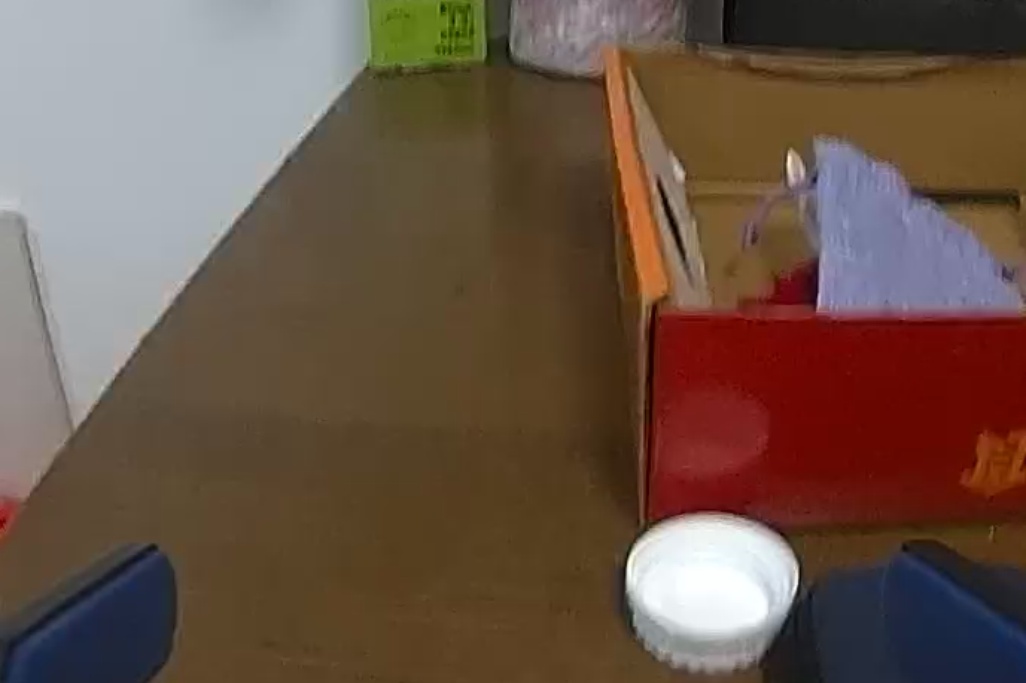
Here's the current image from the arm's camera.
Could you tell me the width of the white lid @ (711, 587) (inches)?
1.6 inches.
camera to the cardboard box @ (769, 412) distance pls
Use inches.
10.6 inches.
